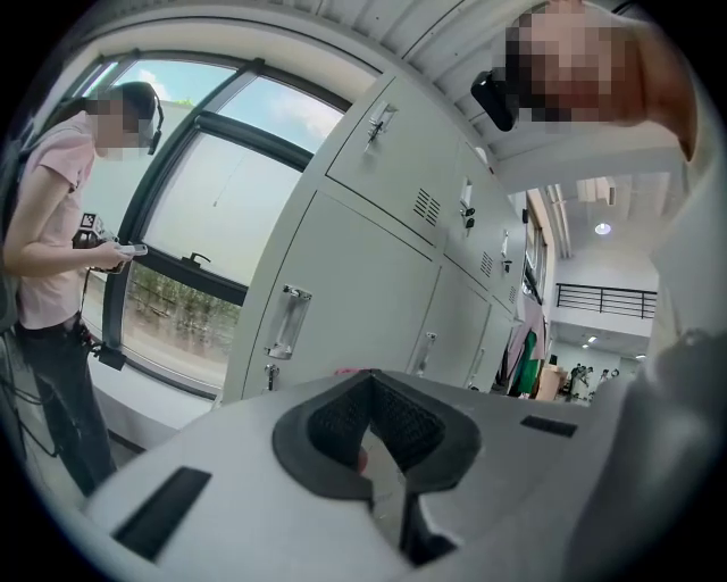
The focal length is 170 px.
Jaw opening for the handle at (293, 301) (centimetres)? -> 4.1 cm
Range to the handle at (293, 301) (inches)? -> 9.0 in
